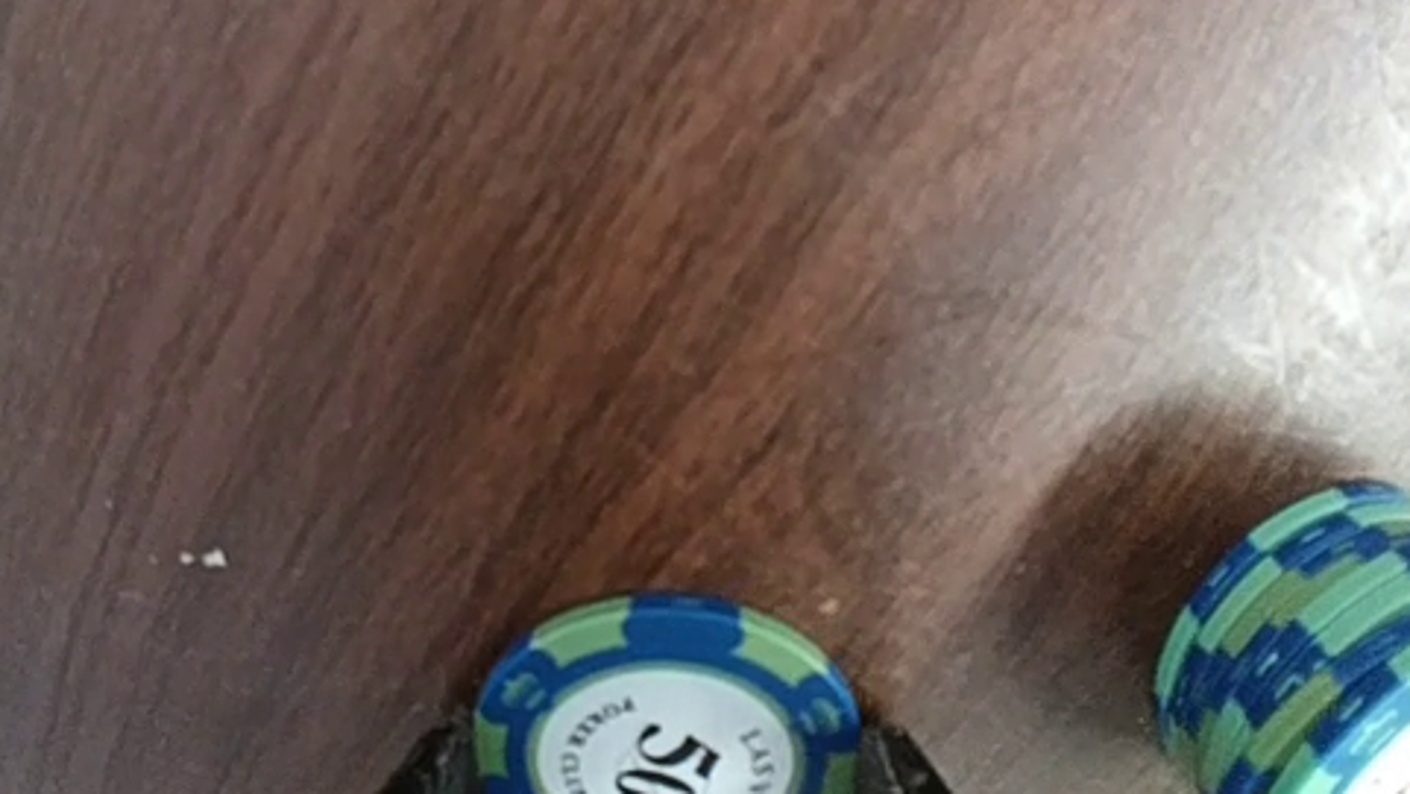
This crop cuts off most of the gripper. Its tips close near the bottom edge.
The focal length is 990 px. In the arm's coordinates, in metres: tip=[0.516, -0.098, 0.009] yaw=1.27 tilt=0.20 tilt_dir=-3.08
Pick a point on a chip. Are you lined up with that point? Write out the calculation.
Chip: pixel (663, 736)
Going straight down, the gripper lands at: (664, 781)
Offset right in the image ≈ 0.000 m
Offset up in the image ≈ 0.007 m
Image right, in the arm's axes = (cos(yaw), sin(yaw)) = (cos(1.27), sin(1.27)) = (0.296, 0.955)
Image up, in the arm's axes = (-sin(yaw), cos(yaw)) = (-0.955, 0.296)
Move = offset right * image right + offset up * image up = 0.000 * (0.296, 0.955) + 0.007 * (-0.955, 0.296) = (-0.007, 0.002) m
New position = tip + move = (0.516, -0.098) + (-0.007, 0.002) = (0.509, -0.096) m
Length of the move = sqrt((-0.007)^2 + 0.002^2) = 0.007 m
Lined up (within 0.02 m)? 0.007 < 0.02, so yes
